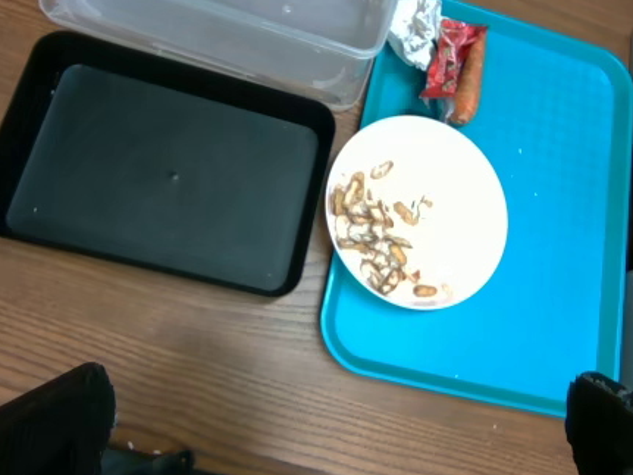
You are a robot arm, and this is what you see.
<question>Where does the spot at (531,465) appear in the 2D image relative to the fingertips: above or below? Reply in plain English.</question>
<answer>In the 2D image, the spot at (531,465) is below the fingertips.</answer>
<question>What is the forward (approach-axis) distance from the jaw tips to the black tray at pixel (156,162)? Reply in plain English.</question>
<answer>Still 35.0 cm.</answer>
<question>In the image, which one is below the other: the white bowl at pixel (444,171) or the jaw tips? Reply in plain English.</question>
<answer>The jaw tips appear below the white bowl at pixel (444,171) in the image.</answer>
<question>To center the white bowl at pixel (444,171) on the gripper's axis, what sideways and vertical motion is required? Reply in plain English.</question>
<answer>Move 10.1 cm right and 9.2 cm down.</answer>
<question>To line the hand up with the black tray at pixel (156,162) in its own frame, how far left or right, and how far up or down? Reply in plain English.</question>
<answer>You'd move 17.2 cm left and 7.2 cm down.</answer>
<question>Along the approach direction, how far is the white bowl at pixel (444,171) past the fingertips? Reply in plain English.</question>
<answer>Close to 38.0 cm.</answer>
